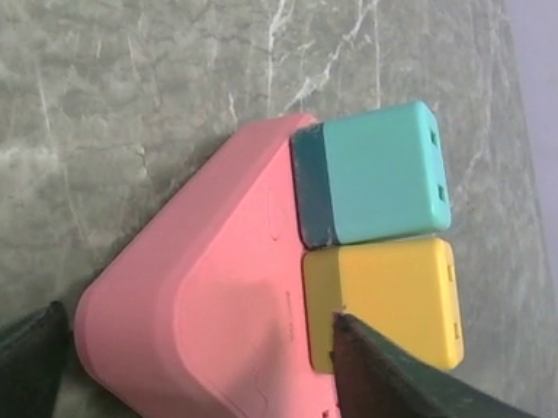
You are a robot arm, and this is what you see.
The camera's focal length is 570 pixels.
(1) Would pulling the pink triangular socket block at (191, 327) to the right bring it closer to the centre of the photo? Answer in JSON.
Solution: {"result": "yes"}
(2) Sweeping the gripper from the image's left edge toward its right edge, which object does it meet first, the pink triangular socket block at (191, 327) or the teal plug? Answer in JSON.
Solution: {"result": "the pink triangular socket block"}
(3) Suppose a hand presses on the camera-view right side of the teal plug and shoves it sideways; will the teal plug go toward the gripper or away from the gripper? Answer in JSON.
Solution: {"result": "toward the gripper"}
